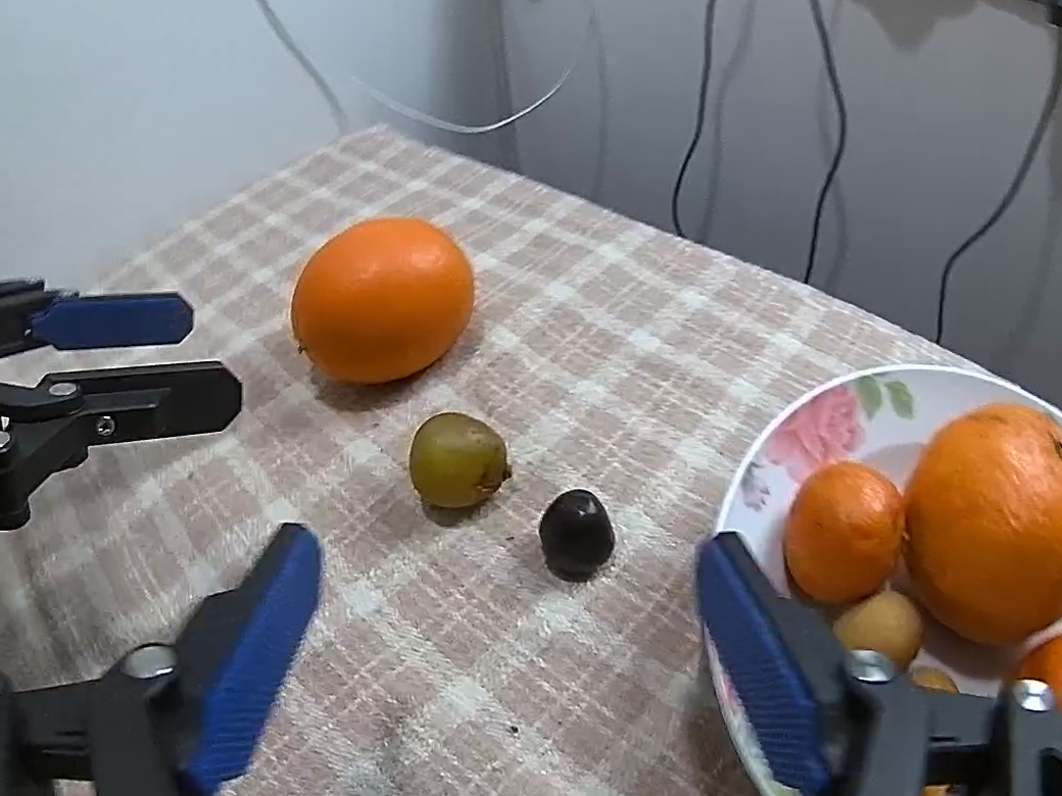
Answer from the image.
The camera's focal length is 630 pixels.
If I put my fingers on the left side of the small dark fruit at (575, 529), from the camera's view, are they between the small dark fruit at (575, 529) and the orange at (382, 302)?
yes
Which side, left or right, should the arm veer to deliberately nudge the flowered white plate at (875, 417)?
right
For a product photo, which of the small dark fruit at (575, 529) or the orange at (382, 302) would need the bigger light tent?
the orange
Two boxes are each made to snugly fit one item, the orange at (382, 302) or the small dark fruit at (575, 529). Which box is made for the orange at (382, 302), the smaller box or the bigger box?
the bigger box
